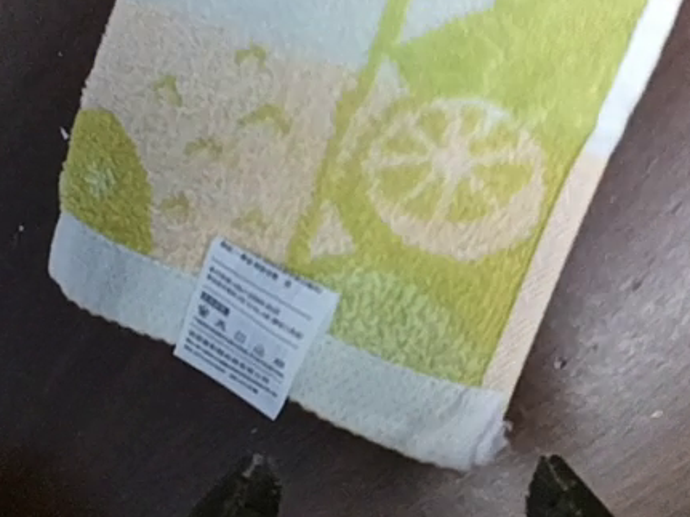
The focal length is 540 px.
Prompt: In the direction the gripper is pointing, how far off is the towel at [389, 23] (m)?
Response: 0.05 metres

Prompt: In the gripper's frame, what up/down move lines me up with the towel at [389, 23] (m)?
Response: up by 0.08 metres

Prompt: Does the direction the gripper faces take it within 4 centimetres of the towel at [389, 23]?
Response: no

